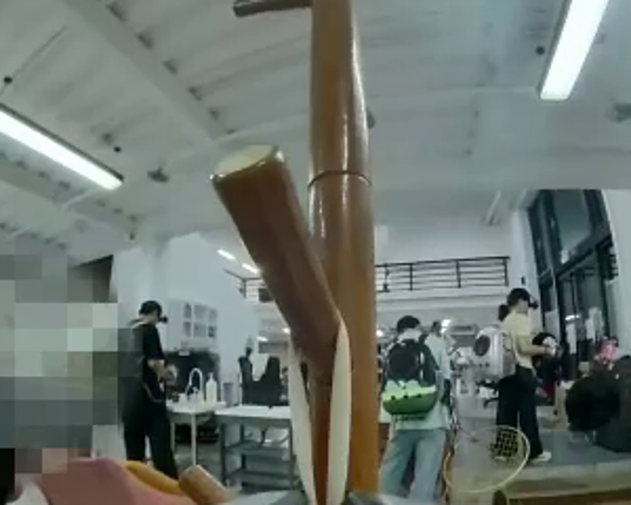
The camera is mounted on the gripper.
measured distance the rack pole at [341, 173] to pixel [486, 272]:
16.6 feet
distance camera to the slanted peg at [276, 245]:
0.3 feet
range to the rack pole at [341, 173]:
0.5 feet
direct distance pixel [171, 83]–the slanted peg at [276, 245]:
8.6 feet
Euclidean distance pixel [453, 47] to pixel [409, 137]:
3.2 feet
